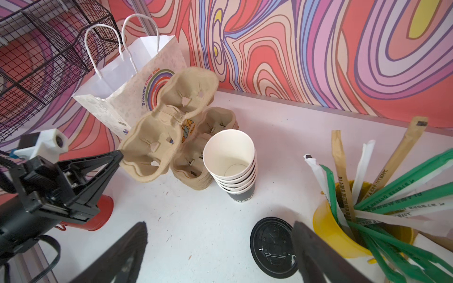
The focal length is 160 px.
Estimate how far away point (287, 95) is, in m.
0.554
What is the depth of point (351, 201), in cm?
23.4
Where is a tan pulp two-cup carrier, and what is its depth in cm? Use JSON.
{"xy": [169, 123], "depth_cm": 26.0}
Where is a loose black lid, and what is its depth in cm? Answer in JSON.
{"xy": [271, 247], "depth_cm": 30.7}
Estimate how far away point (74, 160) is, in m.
0.237
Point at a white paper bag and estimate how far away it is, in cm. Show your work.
Location: (117, 80)
Edge pixels: (96, 118), (176, 39)
Apparent size = √((176 - 96)² + (118 - 39)²) = 112 px
True size ≈ 24.5 cm
Distance from the camera = focal length × true size / apparent size = 160 × 24.5 / 112 = 35.0 cm
